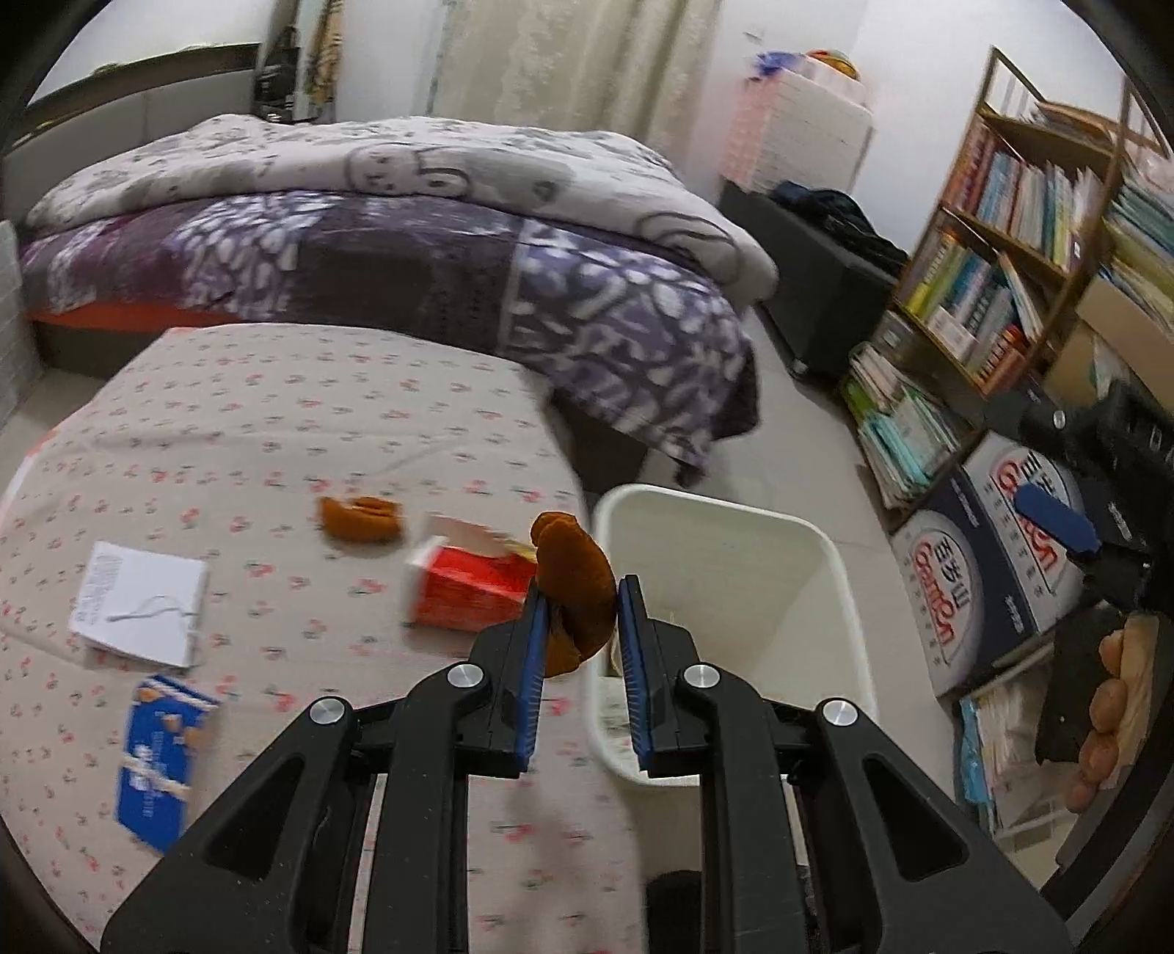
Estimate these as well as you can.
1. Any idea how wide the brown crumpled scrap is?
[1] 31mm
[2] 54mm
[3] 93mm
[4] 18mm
[4]
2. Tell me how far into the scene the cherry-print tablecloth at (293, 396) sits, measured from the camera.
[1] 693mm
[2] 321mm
[2]
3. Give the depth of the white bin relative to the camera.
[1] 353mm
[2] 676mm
[1]
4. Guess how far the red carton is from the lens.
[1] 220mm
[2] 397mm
[1]
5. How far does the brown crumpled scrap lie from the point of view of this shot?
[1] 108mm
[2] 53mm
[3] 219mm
[1]
